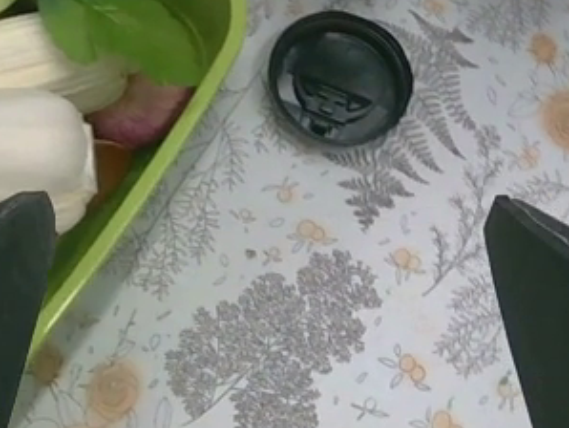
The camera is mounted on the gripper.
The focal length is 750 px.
Q: What is the distance between the camera and the point at (71, 218)? No need to be exact.
A: 0.32 m.
Q: Please verify whether the lens is less than 1.1 m from the point at (176, 197). Return a boolean.
A: True
Q: Say how far the point at (176, 197) is from the point at (71, 218). No need to be exact.
A: 0.13 m.
Q: What's the camera depth reading for the point at (105, 2)? No need to be exact.
A: 0.35 m.
Q: From the camera's viewpoint, is the point at (161, 56) closer in than the point at (126, 411)? Return a boolean.
A: True
Q: What's the depth of the point at (231, 12) in this frame? No need to be exact.
A: 0.40 m.
Q: what is distance of the point at (203, 174) to the camera
No need to be exact.
A: 0.45 m.
